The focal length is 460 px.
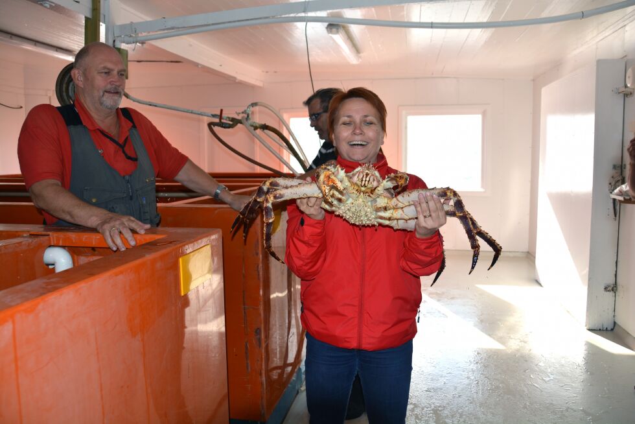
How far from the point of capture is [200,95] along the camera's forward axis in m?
9.23

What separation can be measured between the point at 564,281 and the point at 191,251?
16.0ft

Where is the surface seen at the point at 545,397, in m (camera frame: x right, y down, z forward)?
(1.63, 1.33, 3.30)

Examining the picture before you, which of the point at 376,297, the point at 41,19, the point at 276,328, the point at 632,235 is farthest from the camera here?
the point at 41,19

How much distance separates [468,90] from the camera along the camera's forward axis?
26.8ft

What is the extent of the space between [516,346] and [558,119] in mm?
2752

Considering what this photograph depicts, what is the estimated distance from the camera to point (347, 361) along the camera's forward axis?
6.15 ft

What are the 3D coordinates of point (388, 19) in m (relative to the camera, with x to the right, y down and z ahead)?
(0.75, -2.04, 4.92)

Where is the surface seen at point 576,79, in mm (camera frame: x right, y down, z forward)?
(2696, -1380, 4820)

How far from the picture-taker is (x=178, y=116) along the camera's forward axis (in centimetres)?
927

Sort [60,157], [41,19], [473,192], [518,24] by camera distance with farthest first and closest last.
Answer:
[473,192]
[41,19]
[518,24]
[60,157]

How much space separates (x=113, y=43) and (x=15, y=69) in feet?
20.0

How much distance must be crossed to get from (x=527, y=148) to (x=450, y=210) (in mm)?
6963

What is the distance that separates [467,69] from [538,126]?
59.3 inches

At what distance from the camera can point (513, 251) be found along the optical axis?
8227 millimetres

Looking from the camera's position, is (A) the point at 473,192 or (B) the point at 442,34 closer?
(B) the point at 442,34

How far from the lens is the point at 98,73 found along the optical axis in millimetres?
2467

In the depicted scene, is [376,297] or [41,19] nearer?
[376,297]

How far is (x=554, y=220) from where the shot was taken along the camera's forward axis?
5.51 m

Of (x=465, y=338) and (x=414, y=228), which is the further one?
(x=465, y=338)

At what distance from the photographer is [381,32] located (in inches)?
214

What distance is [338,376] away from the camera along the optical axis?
187 centimetres

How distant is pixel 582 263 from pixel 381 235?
3689mm
